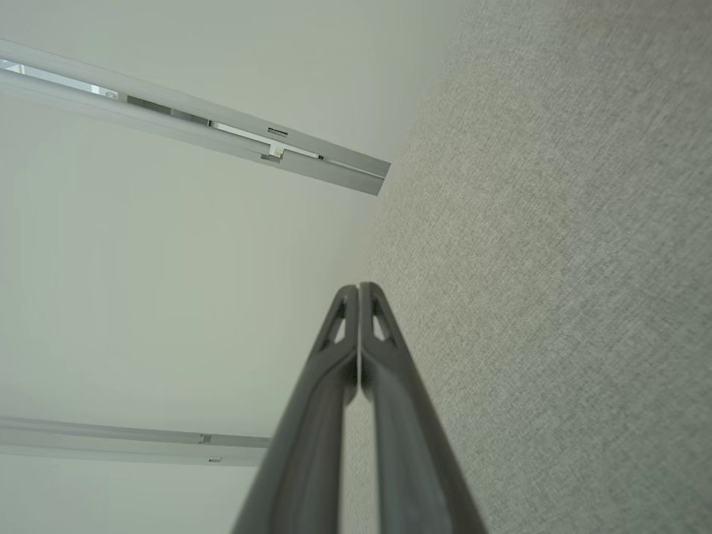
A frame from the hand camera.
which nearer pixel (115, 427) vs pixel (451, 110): pixel (451, 110)
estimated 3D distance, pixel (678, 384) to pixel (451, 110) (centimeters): 24.3
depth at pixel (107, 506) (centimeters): 101.7
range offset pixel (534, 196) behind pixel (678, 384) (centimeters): 7.0
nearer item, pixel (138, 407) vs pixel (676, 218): pixel (676, 218)
